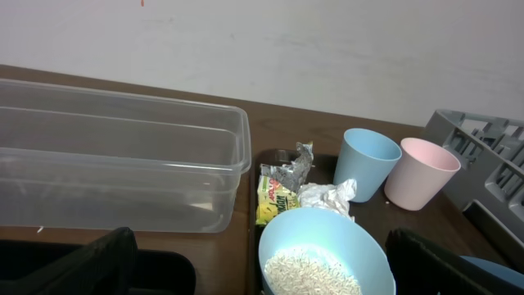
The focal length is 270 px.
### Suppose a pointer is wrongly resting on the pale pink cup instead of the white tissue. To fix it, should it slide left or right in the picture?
Left.

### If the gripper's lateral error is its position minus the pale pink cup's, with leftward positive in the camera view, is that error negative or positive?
Positive.

